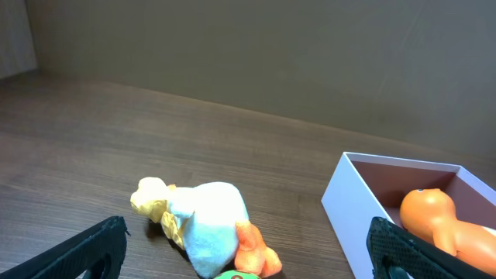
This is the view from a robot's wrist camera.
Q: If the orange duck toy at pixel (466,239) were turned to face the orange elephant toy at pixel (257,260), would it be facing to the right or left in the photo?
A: left
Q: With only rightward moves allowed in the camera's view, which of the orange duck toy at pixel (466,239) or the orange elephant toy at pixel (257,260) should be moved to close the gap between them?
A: the orange elephant toy
